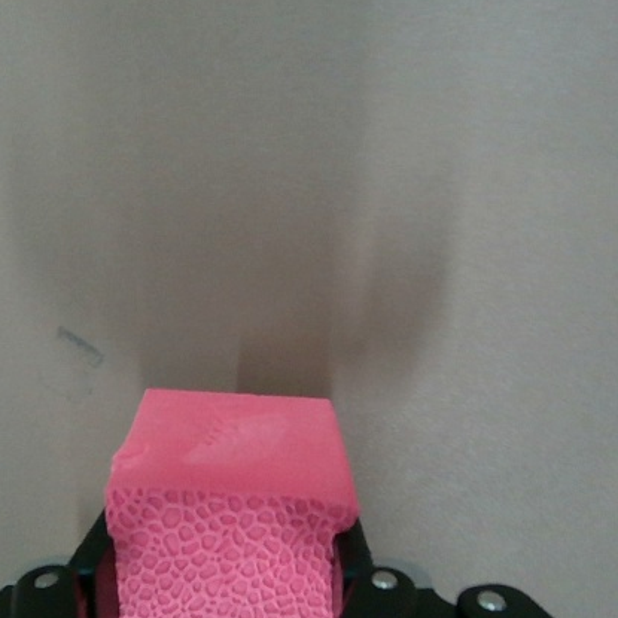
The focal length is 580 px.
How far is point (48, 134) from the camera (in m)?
0.196
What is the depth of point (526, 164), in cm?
17.3
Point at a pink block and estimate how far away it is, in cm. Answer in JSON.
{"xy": [230, 493], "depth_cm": 13.4}
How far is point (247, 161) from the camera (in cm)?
18.7
